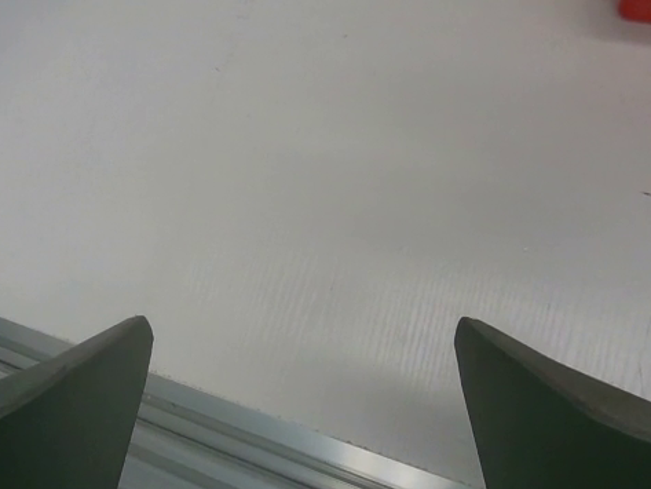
- the surface at (271, 238) z distance from camera: 36 centimeters
- camera range to the surface at (362, 112): 36 centimeters
- nearer the camera, the surface at (335, 59) or the surface at (492, 365): the surface at (492, 365)
